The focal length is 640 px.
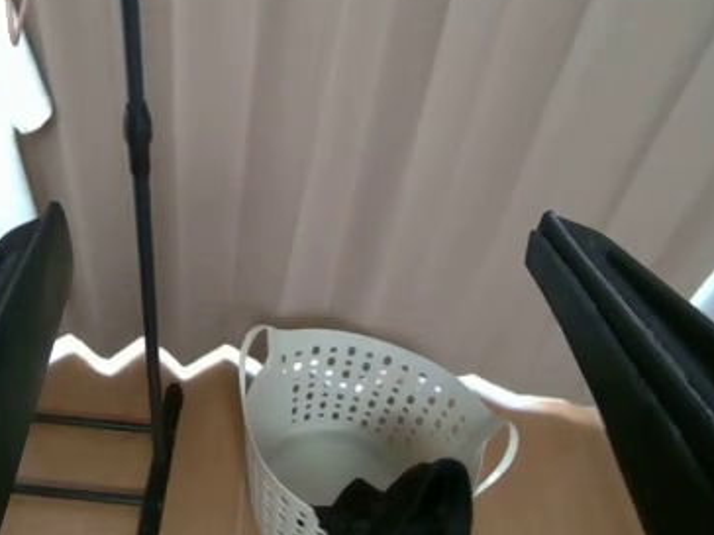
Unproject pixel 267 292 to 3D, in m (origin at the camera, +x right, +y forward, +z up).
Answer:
(-0.186, 1.314, -0.054)

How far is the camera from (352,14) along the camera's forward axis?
0.903 m

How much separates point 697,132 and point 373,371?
0.673 metres

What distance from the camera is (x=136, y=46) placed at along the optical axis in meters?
0.639

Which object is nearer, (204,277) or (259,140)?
(259,140)

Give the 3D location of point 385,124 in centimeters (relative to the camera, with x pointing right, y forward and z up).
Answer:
(4.3, 103.3, 22.9)

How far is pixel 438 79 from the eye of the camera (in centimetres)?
98.0

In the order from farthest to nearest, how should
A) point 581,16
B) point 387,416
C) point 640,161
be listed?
point 387,416 → point 640,161 → point 581,16

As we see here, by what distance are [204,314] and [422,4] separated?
0.763 meters

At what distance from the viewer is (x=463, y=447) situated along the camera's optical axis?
1168 millimetres

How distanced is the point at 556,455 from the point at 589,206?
2.115 ft

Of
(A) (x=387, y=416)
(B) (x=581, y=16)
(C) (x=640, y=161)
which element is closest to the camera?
(B) (x=581, y=16)

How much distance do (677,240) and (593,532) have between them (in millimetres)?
634

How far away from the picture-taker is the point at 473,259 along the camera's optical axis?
126.1 cm

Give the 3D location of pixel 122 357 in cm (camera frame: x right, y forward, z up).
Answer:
(-54.7, 142.8, -21.3)

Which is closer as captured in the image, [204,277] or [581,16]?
[581,16]

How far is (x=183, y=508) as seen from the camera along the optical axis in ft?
4.001

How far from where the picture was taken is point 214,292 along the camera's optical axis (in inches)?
51.35

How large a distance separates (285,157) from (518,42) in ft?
1.296

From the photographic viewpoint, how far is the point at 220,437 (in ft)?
4.447

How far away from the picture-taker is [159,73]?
0.932 metres

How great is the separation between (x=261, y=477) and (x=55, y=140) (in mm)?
645

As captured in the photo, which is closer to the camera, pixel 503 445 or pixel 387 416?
pixel 503 445
